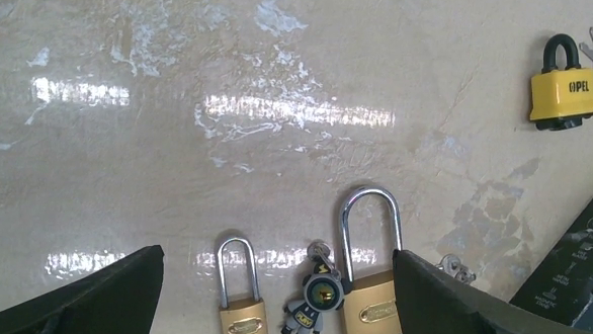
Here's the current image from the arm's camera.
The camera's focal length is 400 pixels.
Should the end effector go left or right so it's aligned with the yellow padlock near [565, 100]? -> The answer is right.
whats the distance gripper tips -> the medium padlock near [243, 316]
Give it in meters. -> About 0.125 meters from the medium padlock near [243, 316].
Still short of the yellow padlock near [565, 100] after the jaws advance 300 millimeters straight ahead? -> No
